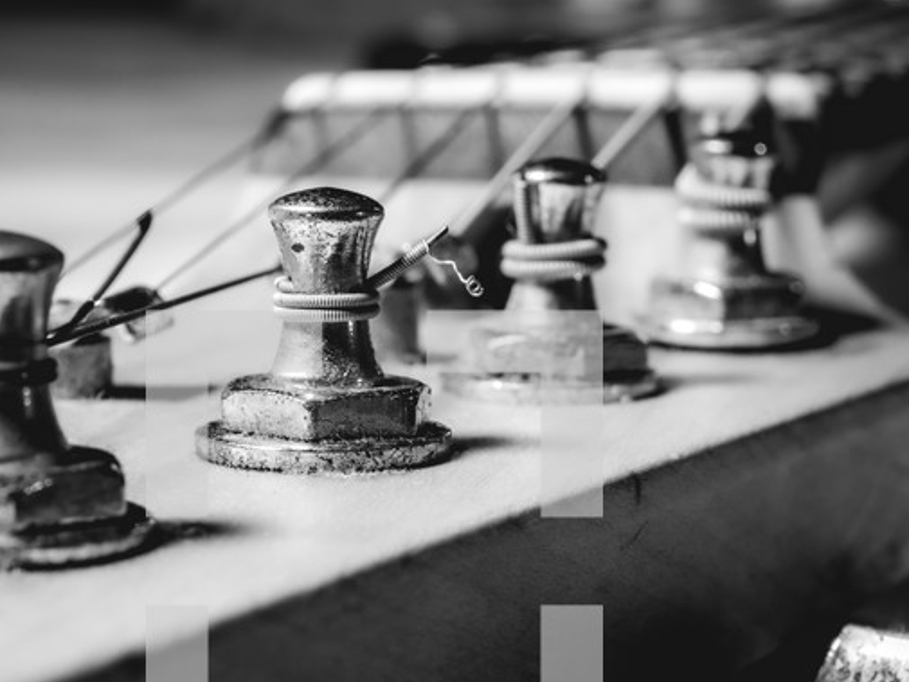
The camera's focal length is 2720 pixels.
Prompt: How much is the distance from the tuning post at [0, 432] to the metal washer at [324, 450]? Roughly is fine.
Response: 1 inch

